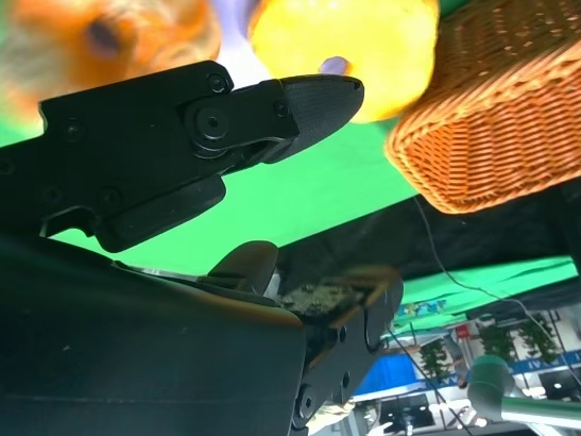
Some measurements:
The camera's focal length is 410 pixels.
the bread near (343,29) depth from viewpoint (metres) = 0.190
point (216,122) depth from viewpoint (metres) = 0.085
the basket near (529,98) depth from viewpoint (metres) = 0.332
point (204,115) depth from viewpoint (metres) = 0.083
